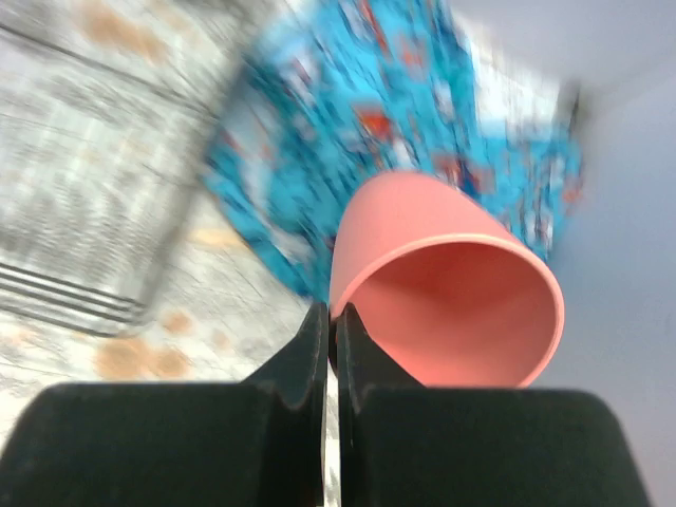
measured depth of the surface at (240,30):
17.4 in
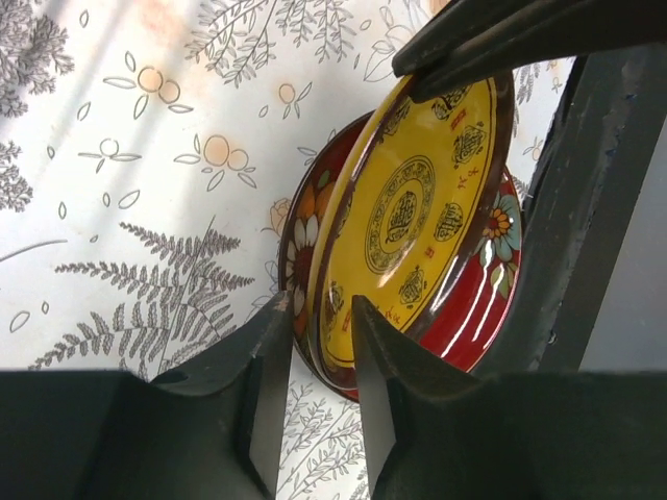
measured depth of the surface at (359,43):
8.0 in
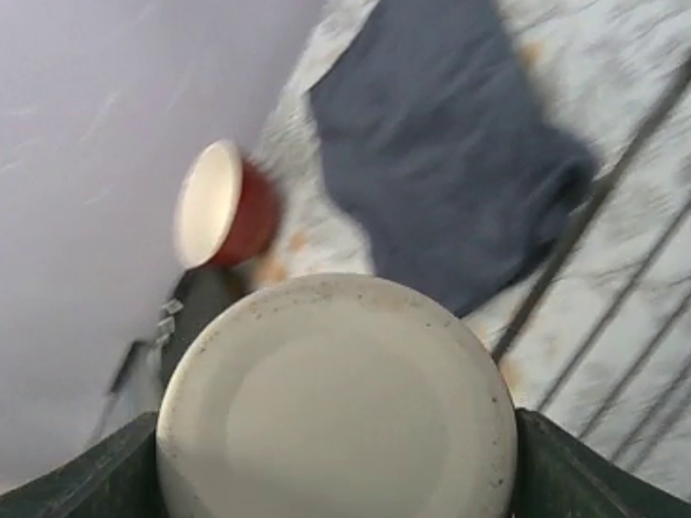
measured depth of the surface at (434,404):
5.0 in
